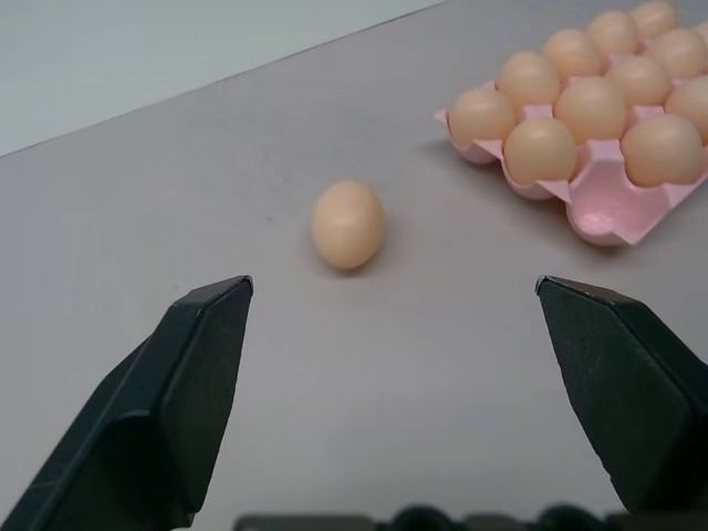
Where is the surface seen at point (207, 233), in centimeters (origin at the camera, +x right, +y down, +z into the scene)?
(-8.1, -1.9, 23.9)

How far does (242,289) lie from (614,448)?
7.7 centimetres

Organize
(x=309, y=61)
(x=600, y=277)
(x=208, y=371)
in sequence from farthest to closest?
(x=309, y=61) > (x=600, y=277) > (x=208, y=371)

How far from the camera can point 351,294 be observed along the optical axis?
0.213m

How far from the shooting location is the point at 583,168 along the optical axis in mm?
231

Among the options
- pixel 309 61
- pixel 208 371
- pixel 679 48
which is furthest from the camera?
pixel 309 61

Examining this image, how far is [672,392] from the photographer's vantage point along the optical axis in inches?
2.45

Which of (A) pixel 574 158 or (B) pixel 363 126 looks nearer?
(A) pixel 574 158

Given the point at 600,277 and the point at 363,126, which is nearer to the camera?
the point at 600,277

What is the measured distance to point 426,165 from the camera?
0.270 metres

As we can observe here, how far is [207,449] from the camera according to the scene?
0.238 feet

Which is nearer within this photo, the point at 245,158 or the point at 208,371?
the point at 208,371

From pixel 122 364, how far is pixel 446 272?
0.573 feet

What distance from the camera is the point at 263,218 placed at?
245 millimetres

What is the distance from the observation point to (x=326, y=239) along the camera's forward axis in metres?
0.201

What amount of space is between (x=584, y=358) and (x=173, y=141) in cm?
28.8

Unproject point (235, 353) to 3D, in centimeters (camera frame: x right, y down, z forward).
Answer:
(-2.4, 1.7, 8.8)

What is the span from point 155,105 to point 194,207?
0.401ft

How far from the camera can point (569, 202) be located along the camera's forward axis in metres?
0.212

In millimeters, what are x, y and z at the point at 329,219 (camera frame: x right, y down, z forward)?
(-12, -23, 201)

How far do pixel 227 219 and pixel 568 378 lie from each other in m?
0.201

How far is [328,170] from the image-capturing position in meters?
0.267

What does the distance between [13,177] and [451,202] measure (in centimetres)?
27.8
